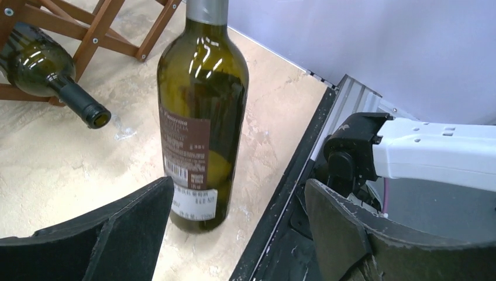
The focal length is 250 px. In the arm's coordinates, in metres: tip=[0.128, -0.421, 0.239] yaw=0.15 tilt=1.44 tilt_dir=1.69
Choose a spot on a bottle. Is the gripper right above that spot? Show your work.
Bottle: pixel (202, 69)
Spot straight below the gripper: (205, 255)
Error right in the image ≈ -0.031 m
Error up in the image ≈ 0.077 m
Image right, in the arm's axes = (cos(yaw), sin(yaw)) = (cos(0.15), sin(0.15)) = (0.989, 0.149)
Image up, in the arm's axes = (-sin(yaw), cos(yaw)) = (-0.149, 0.989)
Move = error right · image right + error up · image up = -0.031 · (0.989, 0.149) + 0.077 · (-0.149, 0.989) = (-0.042, 0.072) m
Target = tip + move = (0.128, -0.421) + (-0.042, 0.072) = (0.086, -0.349) m
Length of the move = √((-0.042)² + 0.072²) = 0.083 m
Lined up (within 0.02 m)? 0.083 ≥ 0.02, so no
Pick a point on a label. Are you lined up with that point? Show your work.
Label: pixel (185, 132)
Spot straight below the gripper: (205, 255)
Error right in the image ≈ -0.038 m
Error up in the image ≈ 0.055 m
Image right, in the arm's axes = (cos(yaw), sin(yaw)) = (cos(0.15), sin(0.15)) = (0.989, 0.149)
Image up, in the arm's axes = (-sin(yaw), cos(yaw)) = (-0.149, 0.989)
Move = error right · image right + error up · image up = -0.038 · (0.989, 0.149) + 0.055 · (-0.149, 0.989) = (-0.046, 0.049) m
Target = tip + move = (0.128, -0.421) + (-0.046, 0.049) = (0.082, -0.372) m
Length of the move = √((-0.046)² + 0.049²) = 0.067 m
Lined up (within 0.02 m)? 0.067 ≥ 0.02, so no
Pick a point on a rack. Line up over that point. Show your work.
Rack: pixel (57, 20)
Spot straight below the gripper: (205, 255)
Error right in the image ≈ -0.217 m
Error up in the image ≈ 0.234 m
Image right, in the arm's axes = (cos(yaw), sin(yaw)) = (cos(0.15), sin(0.15)) = (0.989, 0.149)
Image up, in the arm's axes = (-sin(yaw), cos(yaw)) = (-0.149, 0.989)
Move = error right · image right + error up · image up = -0.217 · (0.989, 0.149) + 0.234 · (-0.149, 0.989) = (-0.249, 0.199) m
Target = tip + move = (0.128, -0.421) + (-0.249, 0.199) = (-0.121, -0.222) m
Length of the move = √((-0.249)² + 0.199²) = 0.319 m
Lined up already (within 0.02 m)? 0.319 ≥ 0.02, so no
